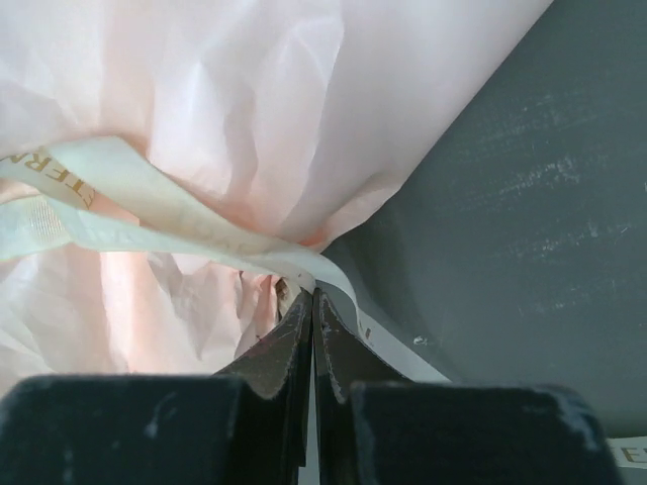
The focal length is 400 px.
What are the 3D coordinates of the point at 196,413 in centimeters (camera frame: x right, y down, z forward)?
(-1.0, 1.4, 3.2)

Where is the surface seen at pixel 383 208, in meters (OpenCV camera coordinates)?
(0.030, -0.018, 0.195)

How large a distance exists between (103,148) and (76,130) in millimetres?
23

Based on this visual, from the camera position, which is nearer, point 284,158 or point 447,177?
point 284,158

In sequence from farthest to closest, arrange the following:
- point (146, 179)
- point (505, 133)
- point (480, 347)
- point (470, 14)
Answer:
1. point (480, 347)
2. point (505, 133)
3. point (146, 179)
4. point (470, 14)

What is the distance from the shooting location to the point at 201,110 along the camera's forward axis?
0.141 meters

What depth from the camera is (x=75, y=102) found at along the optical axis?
16.2 centimetres

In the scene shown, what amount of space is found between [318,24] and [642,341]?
0.188m

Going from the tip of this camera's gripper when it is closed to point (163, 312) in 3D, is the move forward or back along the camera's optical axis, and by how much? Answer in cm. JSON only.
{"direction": "forward", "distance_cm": 3.1}

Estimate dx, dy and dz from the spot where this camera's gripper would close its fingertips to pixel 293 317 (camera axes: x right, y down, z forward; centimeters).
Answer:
(-0.5, 0.0, -3.6)

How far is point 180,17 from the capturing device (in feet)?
0.462

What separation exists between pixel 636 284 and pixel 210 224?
7.10 inches

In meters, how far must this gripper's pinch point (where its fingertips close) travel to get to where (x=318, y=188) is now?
0.042

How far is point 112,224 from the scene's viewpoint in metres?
0.147

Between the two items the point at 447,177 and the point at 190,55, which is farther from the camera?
the point at 447,177

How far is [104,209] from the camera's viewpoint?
159mm

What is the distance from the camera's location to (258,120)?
0.144 meters

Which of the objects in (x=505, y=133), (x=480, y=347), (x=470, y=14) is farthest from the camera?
(x=480, y=347)

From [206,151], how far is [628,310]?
0.621 ft

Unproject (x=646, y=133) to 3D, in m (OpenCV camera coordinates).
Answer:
(0.131, -0.045, 0.158)

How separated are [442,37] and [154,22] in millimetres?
103

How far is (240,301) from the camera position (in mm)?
174

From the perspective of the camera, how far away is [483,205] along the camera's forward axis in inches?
7.14

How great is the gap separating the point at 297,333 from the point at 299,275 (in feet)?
0.162

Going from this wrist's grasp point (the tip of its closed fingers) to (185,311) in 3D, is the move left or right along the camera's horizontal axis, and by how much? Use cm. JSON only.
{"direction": "left", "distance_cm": 5.8}

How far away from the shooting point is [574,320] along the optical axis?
17.9 cm

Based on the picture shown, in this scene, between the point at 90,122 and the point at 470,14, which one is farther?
the point at 90,122
